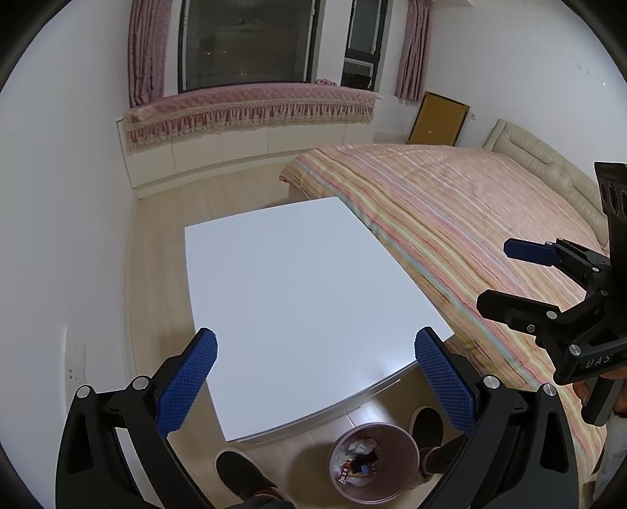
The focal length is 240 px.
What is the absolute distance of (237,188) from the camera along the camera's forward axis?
1.468m

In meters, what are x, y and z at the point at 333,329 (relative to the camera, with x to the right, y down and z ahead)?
(0.024, 0.085, 0.312)

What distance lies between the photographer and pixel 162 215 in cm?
121.8

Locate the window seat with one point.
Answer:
[251, 106]

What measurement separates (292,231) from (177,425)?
39.8 centimetres

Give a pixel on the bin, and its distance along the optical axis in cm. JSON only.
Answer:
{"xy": [370, 462], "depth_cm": 50.8}

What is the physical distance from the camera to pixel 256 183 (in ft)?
5.036

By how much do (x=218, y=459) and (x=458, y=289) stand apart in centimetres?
78.8

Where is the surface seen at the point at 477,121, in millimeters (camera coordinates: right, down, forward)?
(1732, -1541, 1795)

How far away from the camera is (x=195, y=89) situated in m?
1.508

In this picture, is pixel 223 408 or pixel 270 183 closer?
pixel 223 408

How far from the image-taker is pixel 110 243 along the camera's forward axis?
748 millimetres

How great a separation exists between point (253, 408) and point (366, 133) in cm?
220.4

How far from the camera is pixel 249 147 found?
151.7cm

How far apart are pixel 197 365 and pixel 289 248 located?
0.331 meters

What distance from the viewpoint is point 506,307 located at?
0.337ft

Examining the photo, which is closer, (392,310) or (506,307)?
(506,307)

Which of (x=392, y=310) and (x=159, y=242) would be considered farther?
(x=159, y=242)

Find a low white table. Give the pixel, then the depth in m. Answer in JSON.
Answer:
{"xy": [298, 298], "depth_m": 0.343}

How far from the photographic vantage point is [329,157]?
0.941m
